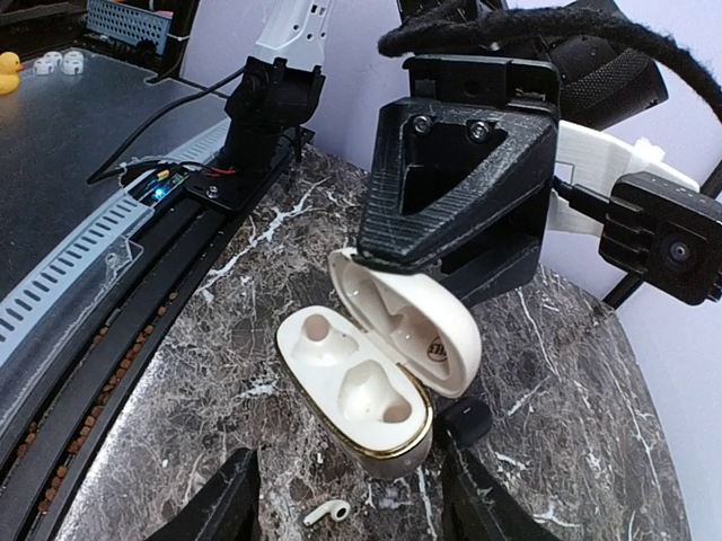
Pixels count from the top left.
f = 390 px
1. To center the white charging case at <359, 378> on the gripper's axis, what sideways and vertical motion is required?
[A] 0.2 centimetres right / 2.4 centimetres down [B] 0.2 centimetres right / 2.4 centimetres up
B
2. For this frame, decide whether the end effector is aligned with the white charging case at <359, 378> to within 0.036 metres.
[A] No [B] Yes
B
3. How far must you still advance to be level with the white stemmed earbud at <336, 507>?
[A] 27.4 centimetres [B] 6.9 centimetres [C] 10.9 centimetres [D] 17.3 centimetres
B
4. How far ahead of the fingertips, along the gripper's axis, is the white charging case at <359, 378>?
1.0 centimetres
